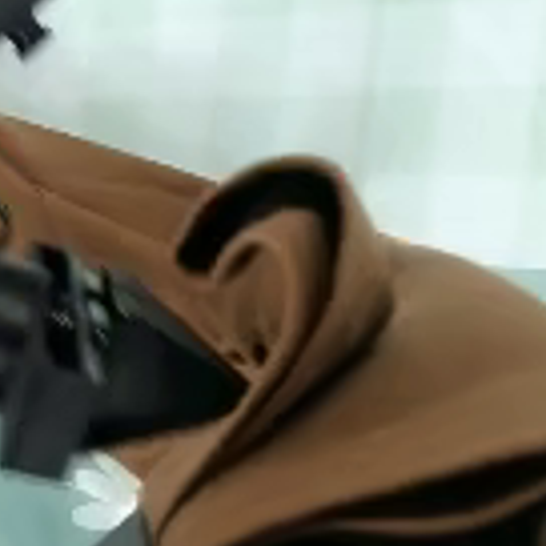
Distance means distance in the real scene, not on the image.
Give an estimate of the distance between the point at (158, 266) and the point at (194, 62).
about 10.9 centimeters
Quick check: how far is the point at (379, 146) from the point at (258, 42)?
about 8.5 centimeters
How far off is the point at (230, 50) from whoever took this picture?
about 48.1 centimeters
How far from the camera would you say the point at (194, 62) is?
about 48.9 centimeters
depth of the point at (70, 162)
about 50.7 centimeters
